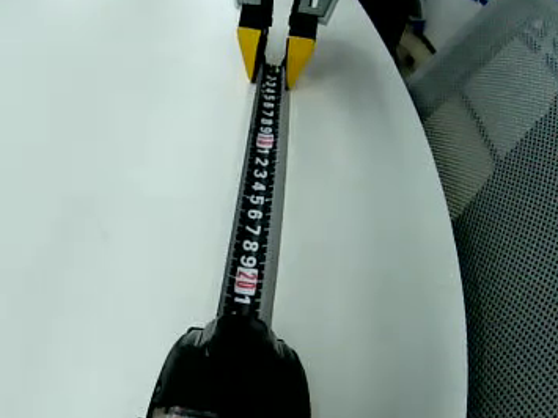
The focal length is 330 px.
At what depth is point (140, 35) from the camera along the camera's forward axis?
1.083 ft

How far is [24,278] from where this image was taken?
0.155 metres

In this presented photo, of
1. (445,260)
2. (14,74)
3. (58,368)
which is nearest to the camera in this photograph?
(58,368)

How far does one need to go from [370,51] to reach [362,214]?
245 mm

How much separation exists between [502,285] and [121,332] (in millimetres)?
252

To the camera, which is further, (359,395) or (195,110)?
(195,110)

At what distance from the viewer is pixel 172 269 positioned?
17.2 centimetres

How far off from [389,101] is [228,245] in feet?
0.692

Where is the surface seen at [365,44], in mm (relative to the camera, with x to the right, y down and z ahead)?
(109, -201, 362)

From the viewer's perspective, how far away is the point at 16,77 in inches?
11.11

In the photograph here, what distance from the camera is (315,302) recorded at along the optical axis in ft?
0.564

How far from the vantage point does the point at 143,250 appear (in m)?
0.176

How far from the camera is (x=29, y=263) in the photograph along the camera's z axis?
0.161 meters

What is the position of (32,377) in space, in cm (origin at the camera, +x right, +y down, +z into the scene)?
(-13.0, 8.6, 12.4)

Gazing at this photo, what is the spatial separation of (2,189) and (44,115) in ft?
0.282

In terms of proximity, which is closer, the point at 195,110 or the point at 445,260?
the point at 445,260

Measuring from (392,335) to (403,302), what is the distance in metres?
0.022

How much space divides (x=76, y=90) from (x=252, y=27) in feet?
0.565

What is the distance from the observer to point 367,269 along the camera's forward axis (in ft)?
0.615

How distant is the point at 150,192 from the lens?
0.200 metres

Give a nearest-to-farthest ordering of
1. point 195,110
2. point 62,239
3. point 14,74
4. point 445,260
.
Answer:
point 62,239 → point 445,260 → point 195,110 → point 14,74

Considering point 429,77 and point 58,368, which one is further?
point 429,77

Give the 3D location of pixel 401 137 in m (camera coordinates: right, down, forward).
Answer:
(0.103, -0.062, 0.262)
